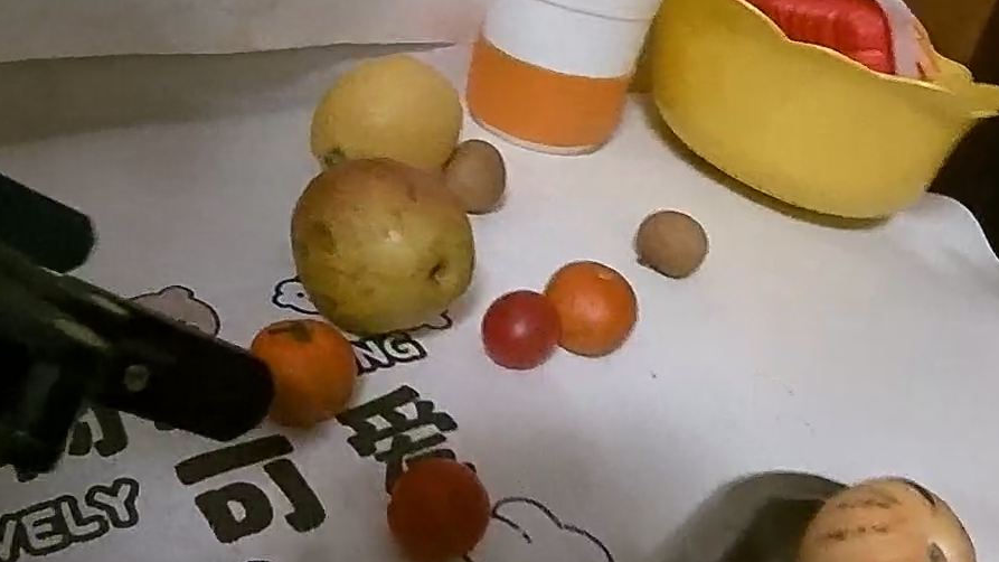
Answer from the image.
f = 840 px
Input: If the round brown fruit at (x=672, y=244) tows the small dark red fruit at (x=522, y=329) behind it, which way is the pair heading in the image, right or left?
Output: right
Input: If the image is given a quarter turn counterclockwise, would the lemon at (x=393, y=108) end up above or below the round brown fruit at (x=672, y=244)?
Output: below
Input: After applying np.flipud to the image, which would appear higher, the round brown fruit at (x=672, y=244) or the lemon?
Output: the round brown fruit
